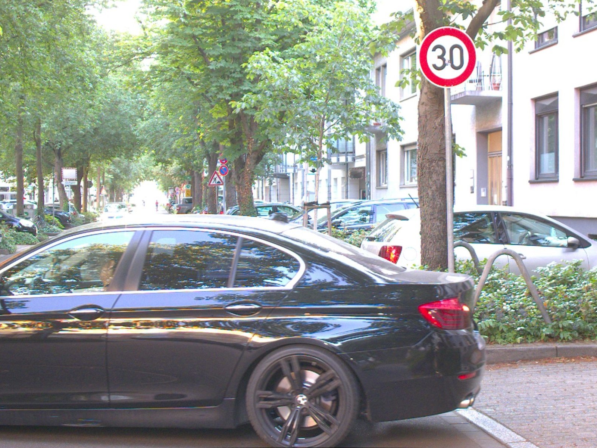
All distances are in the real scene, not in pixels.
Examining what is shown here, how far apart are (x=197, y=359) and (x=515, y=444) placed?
84.3 inches

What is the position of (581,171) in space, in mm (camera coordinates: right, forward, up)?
(5998, 27071, 1100)

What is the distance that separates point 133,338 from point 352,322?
1.32 metres

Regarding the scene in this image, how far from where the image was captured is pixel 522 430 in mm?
8693

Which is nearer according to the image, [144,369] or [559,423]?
[144,369]

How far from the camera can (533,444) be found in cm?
820

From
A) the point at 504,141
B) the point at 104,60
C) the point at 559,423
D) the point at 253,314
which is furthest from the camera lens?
the point at 104,60

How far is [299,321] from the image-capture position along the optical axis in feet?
25.3

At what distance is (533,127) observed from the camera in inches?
1204

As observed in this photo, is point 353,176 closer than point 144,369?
No

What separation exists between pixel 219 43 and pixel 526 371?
29.8 m

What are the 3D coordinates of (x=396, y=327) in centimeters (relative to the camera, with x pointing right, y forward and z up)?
(60, 778, -63)

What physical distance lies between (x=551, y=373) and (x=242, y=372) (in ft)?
14.8

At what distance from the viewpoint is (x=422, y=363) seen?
758 cm

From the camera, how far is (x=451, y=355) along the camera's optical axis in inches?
300

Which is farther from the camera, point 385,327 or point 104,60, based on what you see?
point 104,60

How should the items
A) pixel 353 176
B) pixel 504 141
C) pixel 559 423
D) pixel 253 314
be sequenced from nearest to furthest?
pixel 253 314 → pixel 559 423 → pixel 504 141 → pixel 353 176

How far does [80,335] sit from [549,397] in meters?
4.13

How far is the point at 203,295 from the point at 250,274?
120cm

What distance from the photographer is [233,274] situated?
25.8 feet

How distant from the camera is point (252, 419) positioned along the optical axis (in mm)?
7696

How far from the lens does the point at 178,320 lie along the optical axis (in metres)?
7.79

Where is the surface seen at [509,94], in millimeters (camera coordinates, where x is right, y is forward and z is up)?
(5337, 32368, 3254)
